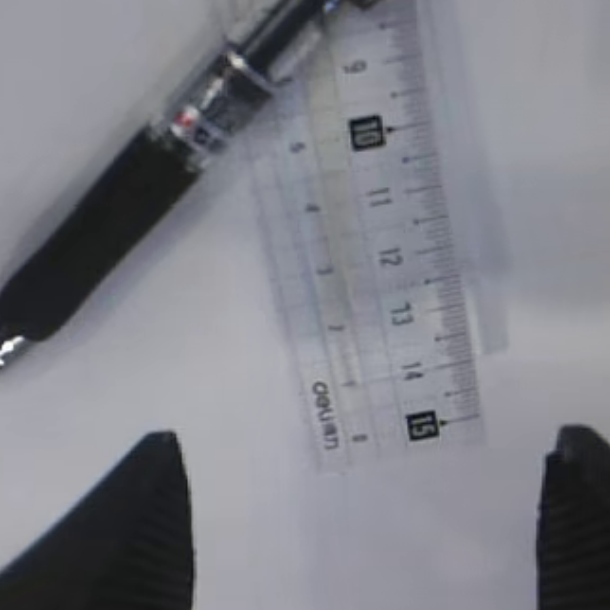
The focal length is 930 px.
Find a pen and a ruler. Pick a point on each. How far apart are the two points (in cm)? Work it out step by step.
Pen: pixel (160, 165), depth ≈ 14.4 cm
Ruler: pixel (343, 156), depth ≈ 14.9 cm
Offset in the image plane ≈ 2.8 cm
Depth offset = 14.9 − 14.4 = 0.5 cm
Distance = √(offset in the image plane² + depth offset²) = √(2.8² + 0.5²) = 2.8 cm
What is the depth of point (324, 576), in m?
0.188
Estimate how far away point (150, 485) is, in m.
0.099
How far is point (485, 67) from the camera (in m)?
0.153
